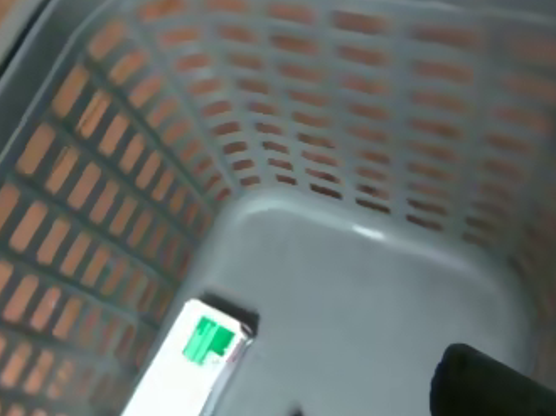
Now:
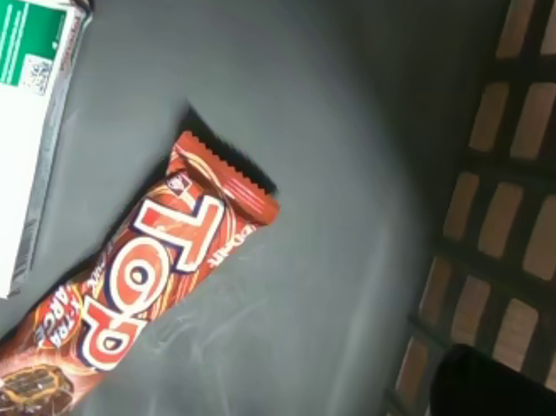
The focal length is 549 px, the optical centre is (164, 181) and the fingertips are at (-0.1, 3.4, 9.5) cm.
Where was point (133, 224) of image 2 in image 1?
out of view
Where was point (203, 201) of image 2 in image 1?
out of view
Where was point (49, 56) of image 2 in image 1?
[221, 354]
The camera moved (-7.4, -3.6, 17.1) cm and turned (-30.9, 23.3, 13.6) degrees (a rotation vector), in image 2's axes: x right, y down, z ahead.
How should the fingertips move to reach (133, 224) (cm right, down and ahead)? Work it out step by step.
In image 1: out of view, so can't triangulate
Depth by eye ≈ 22.9 cm
Right of the camera = (x − centre x) × depth / focal length = (133 − 164) × 22.9 / 549 = -1.3 cm
Down from the camera = (y − centre y) × depth / focal length = (224 − 181) × 22.9 / 549 = 1.8 cm
From the fingertips = (right, down, depth) − fingertips = (-1.3, 1.8, 22.9) − (-0.1, 3.4, 9.5) = (-1.2, -1.6, 13.4) cm
Is that point where the fingertips would close? no
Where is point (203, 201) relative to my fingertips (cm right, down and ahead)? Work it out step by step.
In image 1: out of view, so can't triangulate
Depth by eye ≈ 22.3 cm
Right of the camera = (x − centre x) × depth / focal length = (203 − 164) × 22.3 / 549 = 1.6 cm
Down from the camera = (y − centre y) × depth / focal length = (201 − 181) × 22.3 / 549 = 0.8 cm
From the fingertips = (right, down, depth) − fingertips = (1.6, 0.8, 22.3) − (-0.1, 3.4, 9.5) = (1.7, -2.6, 12.8) cm
Is that point where the fingertips would close? no
